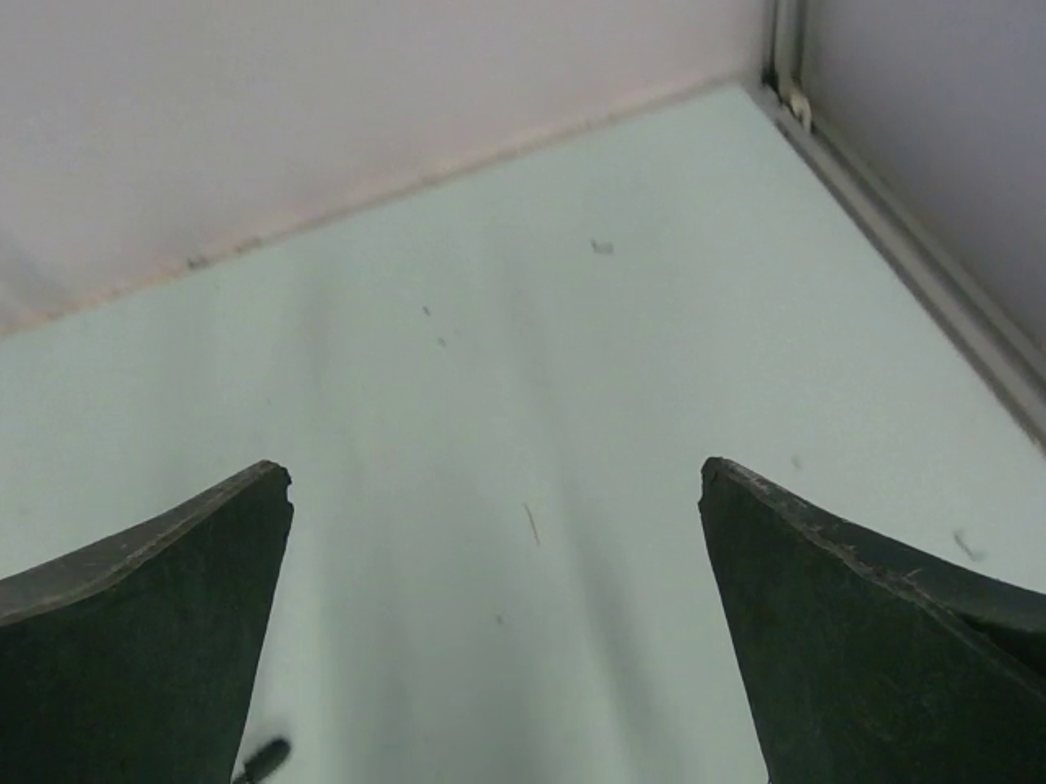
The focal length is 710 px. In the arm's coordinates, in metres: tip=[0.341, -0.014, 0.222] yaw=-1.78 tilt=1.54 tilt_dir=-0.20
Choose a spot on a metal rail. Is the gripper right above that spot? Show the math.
Metal rail: at (974, 345)
Where the gripper would land: (623, 715)
Error right in the image ≈ 0.210 m
Error up in the image ≈ 0.176 m
Image right, in the arm's axes = (cos(yaw), sin(yaw)) = (cos(-1.78), sin(-1.78)) = (-0.208, -0.978)
Image up, in the arm's axes = (-sin(yaw), cos(yaw)) = (0.978, -0.208)
Move = error right × image right + error up × image up = 0.210 × (-0.208, -0.978) + 0.176 × (0.978, -0.208) = (0.128, -0.242) m
New position = tip + move = (0.341, -0.014) + (0.128, -0.242) = (0.469, -0.256) m
Distance to move = √(0.128² + (-0.242)²) = 0.274 m
Lined up (within 0.02 m)? 0.274 ≥ 0.02, so no
